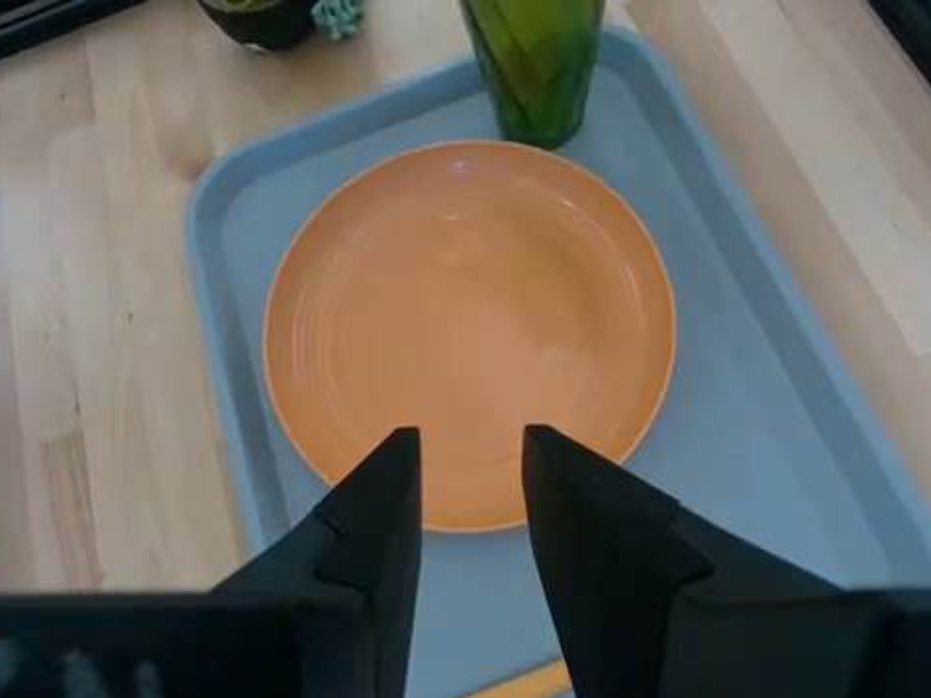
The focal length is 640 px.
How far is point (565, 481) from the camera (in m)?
0.086
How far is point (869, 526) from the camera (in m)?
0.341
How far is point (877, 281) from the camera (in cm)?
38.1
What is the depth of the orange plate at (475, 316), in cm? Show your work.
Physical size ≈ 24.9 cm
Edge pixels: (293, 442), (639, 223)
Apparent size = √((639 - 293)² + (442 - 223)²) = 409 px
Depth = focal length · physical size / apparent size = 640 · 24.9 / 409 = 39.0 cm
